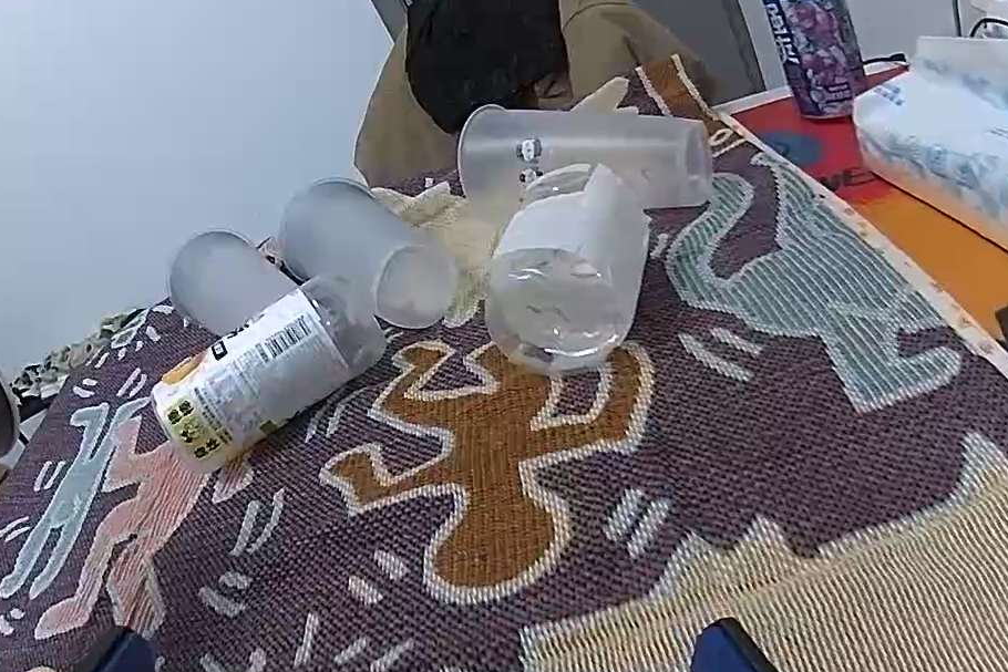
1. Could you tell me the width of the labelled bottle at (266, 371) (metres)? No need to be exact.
0.06 metres
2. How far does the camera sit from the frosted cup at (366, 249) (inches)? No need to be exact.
16 inches
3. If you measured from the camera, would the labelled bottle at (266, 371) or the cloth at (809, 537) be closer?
the cloth
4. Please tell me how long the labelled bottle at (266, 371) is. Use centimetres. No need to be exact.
12 centimetres
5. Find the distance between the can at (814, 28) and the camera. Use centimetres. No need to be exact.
35 centimetres
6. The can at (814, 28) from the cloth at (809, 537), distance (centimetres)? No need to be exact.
39 centimetres
